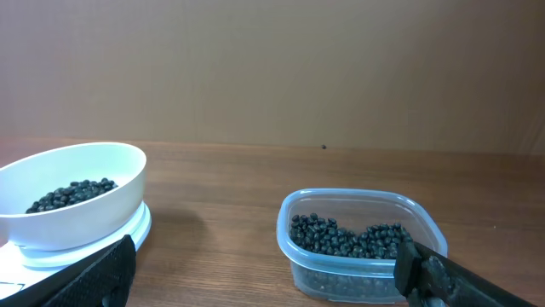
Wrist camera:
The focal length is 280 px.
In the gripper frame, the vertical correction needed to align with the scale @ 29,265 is 15 cm down.
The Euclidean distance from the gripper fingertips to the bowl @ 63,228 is 26 cm.
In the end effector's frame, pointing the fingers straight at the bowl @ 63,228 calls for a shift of 20 cm to the left and 11 cm down.
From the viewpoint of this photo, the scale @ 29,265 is 28 cm away.
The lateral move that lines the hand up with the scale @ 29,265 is 25 cm to the left.
